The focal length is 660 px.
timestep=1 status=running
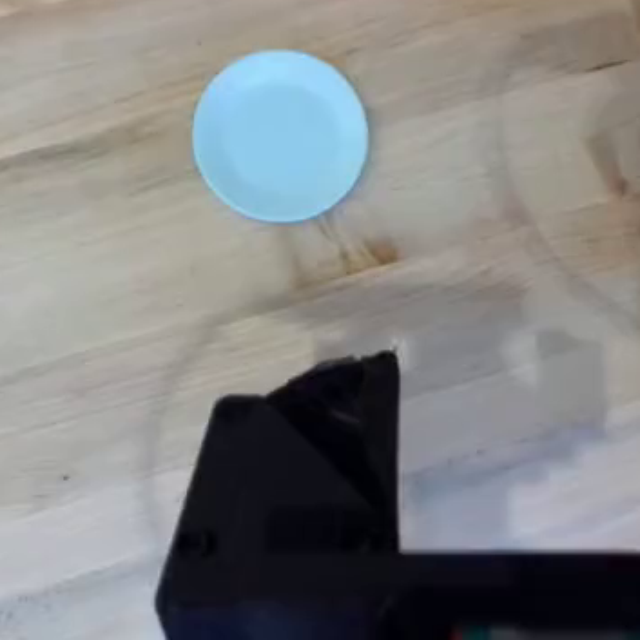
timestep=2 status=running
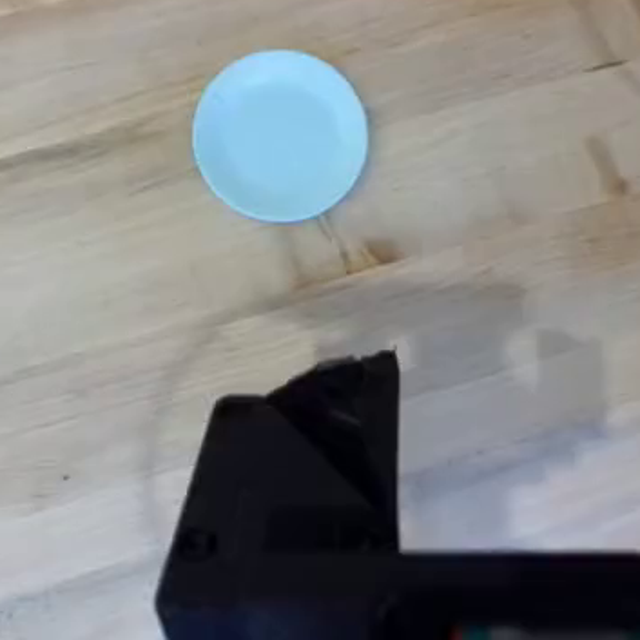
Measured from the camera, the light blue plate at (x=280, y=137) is 17.3 inches away.
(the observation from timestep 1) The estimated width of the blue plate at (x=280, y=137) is 4.6 inches.
